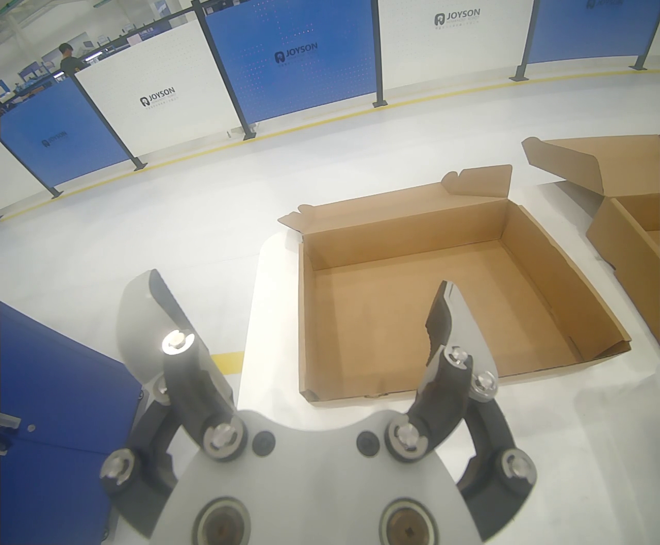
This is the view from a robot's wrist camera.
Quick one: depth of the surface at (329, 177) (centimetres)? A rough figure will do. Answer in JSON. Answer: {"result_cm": 193}
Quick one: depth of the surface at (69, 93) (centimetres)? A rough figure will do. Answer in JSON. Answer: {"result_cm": 229}
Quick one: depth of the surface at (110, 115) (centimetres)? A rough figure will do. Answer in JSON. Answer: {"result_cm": 254}
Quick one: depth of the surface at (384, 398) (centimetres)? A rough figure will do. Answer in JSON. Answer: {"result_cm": 26}
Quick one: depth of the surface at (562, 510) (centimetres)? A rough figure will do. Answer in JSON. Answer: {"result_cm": 19}
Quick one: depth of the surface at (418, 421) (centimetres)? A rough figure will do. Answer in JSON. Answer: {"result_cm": 6}
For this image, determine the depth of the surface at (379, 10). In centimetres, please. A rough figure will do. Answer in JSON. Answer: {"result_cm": 197}
